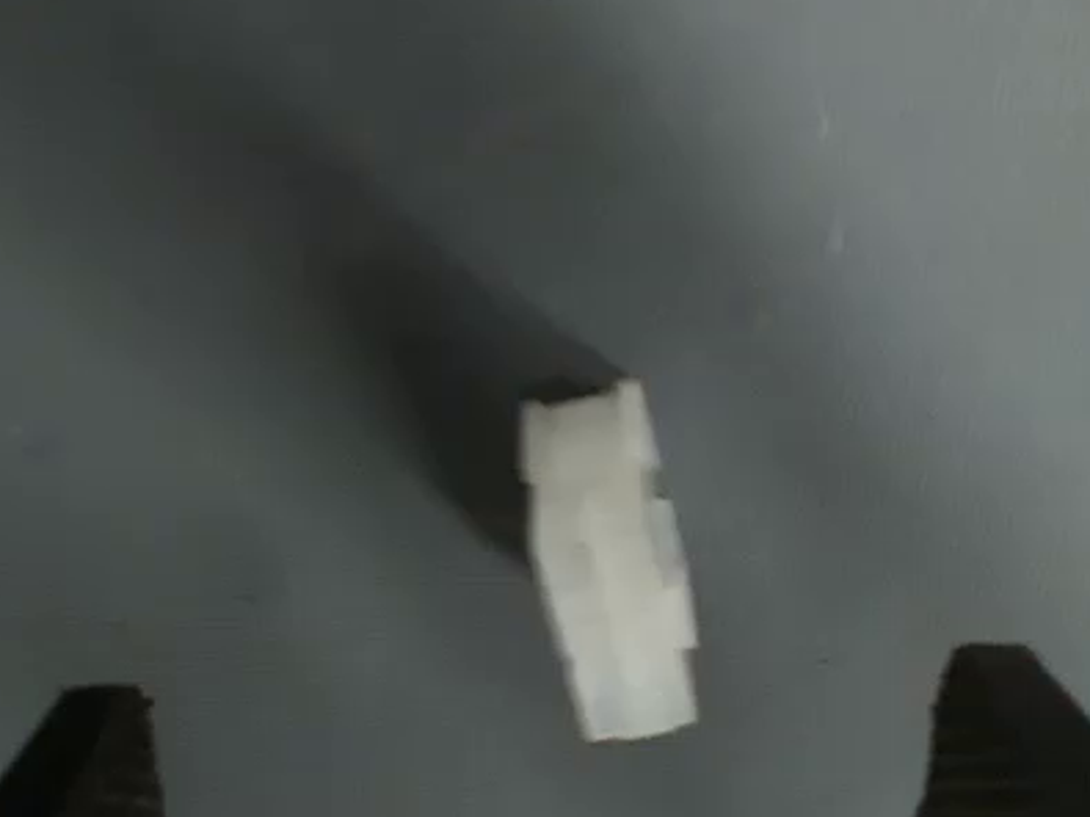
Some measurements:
- What's the actual width across the white terminal (mm)? Roughly is fine.
- 13 mm.
- I'd like the real length of the white terminal, please. Answer in mm. Roughly is fine.
- 31 mm.
- Depth to the white terminal, please. Answer in mm. Roughly is fine.
- 153 mm.
